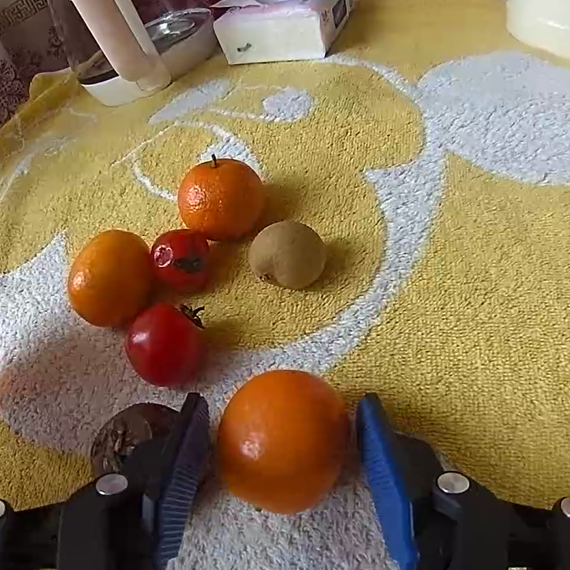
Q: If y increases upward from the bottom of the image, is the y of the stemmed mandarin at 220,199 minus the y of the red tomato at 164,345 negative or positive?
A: positive
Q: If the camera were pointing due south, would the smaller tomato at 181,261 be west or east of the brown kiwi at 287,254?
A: east
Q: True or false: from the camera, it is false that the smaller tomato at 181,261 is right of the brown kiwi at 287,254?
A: true
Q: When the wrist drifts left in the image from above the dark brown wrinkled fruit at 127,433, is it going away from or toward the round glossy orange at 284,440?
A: away from
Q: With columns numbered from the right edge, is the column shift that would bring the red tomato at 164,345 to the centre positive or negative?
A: negative
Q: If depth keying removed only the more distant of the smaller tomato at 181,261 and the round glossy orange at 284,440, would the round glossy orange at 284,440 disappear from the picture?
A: no
